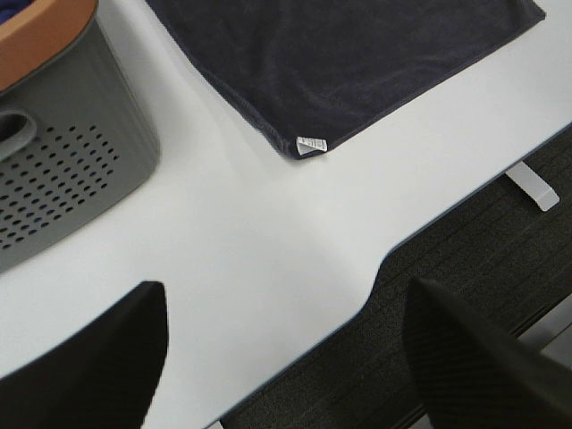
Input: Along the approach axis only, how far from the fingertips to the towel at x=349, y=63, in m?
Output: 0.358
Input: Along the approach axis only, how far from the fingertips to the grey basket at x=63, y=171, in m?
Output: 0.198
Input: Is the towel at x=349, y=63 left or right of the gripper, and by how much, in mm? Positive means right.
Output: 70
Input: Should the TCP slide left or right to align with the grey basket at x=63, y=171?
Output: left
